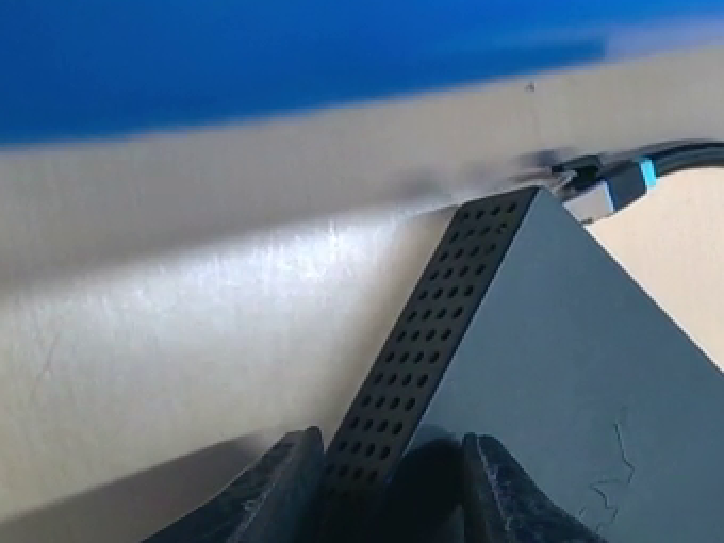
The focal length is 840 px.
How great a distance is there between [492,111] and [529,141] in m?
0.012

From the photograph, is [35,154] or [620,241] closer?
[35,154]

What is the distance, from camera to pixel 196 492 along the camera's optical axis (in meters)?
0.144

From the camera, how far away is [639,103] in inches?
8.37

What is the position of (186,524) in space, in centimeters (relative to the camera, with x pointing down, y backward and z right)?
(3.0, -9.8, -2.1)

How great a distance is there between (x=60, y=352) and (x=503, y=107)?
108 mm

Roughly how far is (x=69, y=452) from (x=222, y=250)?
1.69 inches

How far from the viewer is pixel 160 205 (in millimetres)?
146

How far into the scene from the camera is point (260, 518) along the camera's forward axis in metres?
0.099

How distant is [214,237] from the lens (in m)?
0.151

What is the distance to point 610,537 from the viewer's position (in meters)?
0.161

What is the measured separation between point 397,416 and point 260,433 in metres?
0.025

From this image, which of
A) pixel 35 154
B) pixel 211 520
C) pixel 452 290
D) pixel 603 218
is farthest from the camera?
pixel 603 218

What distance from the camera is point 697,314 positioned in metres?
0.218

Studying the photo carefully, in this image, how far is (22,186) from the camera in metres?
0.135

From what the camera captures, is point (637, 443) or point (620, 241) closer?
point (637, 443)

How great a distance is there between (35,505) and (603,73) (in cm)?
15.8

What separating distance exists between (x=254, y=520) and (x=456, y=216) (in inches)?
3.72

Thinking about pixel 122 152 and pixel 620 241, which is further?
pixel 620 241

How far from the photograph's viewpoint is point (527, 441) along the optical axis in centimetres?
15.4

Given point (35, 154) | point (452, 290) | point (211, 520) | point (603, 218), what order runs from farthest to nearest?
point (603, 218), point (452, 290), point (35, 154), point (211, 520)

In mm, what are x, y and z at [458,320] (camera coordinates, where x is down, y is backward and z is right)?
(9, -153, 18)

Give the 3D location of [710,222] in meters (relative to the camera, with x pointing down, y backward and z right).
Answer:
(-0.014, -0.224, 0.095)
